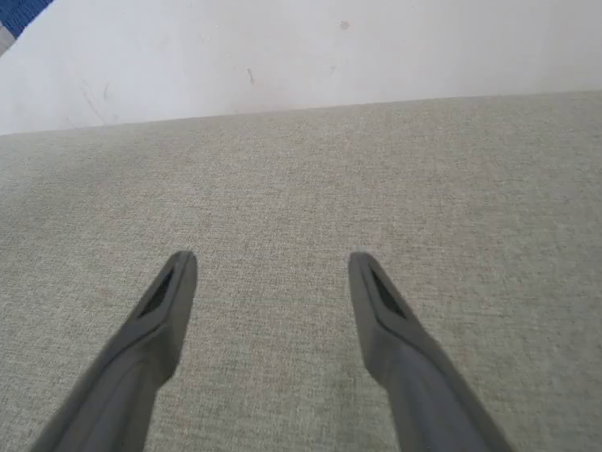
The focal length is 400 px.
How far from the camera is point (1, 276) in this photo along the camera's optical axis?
218mm

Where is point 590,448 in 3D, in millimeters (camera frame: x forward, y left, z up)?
(130, -90, -70)

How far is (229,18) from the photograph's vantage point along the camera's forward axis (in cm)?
46.8

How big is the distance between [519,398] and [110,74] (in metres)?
0.60

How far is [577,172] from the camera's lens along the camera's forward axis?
235 mm

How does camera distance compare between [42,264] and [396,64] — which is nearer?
[42,264]

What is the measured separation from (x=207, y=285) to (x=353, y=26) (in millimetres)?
381

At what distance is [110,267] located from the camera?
21.1cm

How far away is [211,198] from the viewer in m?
0.25

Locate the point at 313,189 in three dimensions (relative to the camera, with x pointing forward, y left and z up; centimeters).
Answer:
(24.7, -0.7, 2.2)

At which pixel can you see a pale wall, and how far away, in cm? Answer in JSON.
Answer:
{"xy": [406, 3], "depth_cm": 43.0}

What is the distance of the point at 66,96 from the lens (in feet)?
1.91

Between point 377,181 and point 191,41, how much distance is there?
0.37 meters

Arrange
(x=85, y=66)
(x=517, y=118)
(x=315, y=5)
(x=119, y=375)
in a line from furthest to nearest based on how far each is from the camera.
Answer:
1. (x=85, y=66)
2. (x=315, y=5)
3. (x=517, y=118)
4. (x=119, y=375)

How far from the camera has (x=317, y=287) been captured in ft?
0.61

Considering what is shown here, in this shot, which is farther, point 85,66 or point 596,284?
point 85,66

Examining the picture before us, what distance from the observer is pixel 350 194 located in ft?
0.79

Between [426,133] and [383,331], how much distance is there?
0.796 ft
